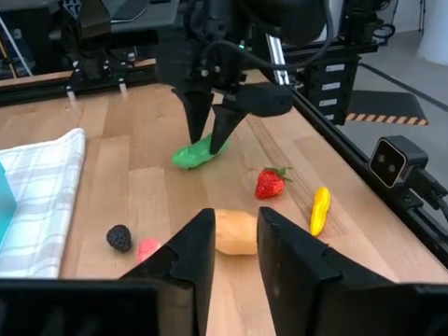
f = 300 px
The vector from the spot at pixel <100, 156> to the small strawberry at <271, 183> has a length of 0.256 metres.
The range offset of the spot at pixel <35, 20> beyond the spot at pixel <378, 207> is 0.466 metres.
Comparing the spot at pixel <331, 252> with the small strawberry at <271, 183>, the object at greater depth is the small strawberry at <271, 183>.
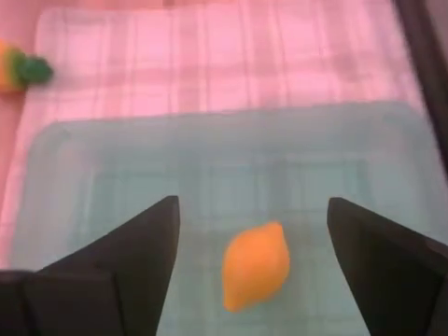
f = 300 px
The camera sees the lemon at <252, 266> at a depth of 0.199 metres.
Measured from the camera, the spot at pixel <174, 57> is 0.294 metres away.
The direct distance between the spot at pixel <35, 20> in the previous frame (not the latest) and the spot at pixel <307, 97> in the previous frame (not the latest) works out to 0.755 metres.
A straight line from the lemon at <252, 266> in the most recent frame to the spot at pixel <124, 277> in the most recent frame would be 0.145 metres long.
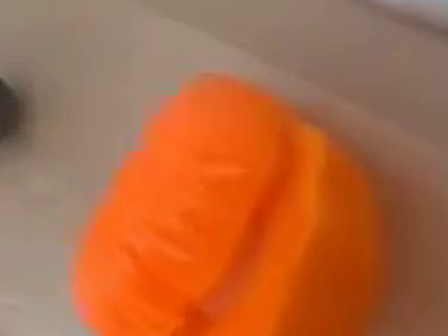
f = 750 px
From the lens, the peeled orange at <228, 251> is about 0.108 metres away.
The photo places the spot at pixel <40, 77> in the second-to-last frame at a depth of 0.278 metres.
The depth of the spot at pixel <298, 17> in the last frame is 0.149 metres.
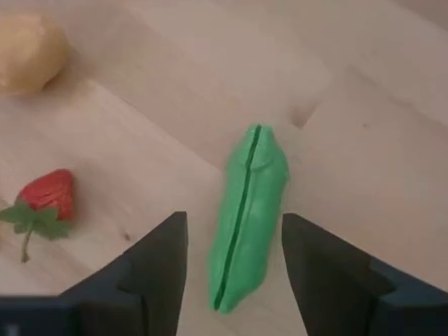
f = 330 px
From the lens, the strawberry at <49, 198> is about 0.181 metres away.
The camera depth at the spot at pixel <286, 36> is 0.203 metres.
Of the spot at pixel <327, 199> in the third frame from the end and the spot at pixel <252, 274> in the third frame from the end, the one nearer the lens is the spot at pixel <252, 274> in the third frame from the end.
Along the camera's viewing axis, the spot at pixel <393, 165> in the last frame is 0.189 metres out.
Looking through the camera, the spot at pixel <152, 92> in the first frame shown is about 0.618 metres away.
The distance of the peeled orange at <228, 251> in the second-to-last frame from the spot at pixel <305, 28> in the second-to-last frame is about 0.057 metres.
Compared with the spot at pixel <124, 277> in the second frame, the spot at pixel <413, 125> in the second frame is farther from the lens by 0.192 metres.
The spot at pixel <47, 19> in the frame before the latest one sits 0.200 metres from the camera.
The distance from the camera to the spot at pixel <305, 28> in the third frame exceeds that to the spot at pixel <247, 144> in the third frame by 0.035 metres.
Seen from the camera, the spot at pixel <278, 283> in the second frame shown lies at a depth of 0.204 metres.
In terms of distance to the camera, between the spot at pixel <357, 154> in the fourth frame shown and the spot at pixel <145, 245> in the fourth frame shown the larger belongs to the spot at pixel <357, 154> in the fourth frame shown.
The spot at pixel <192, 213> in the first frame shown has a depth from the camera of 0.334 metres.
